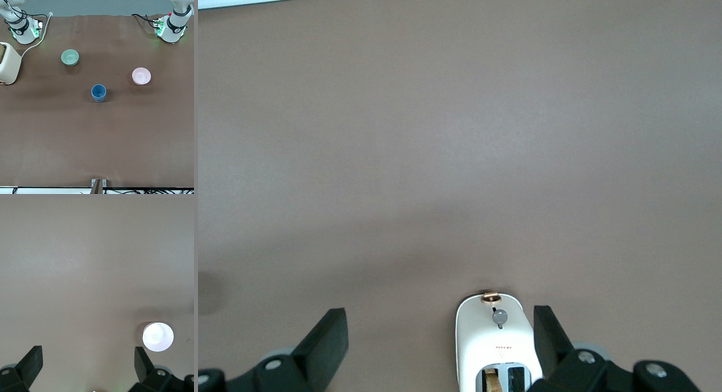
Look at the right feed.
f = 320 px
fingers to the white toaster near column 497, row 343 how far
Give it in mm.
366 mm
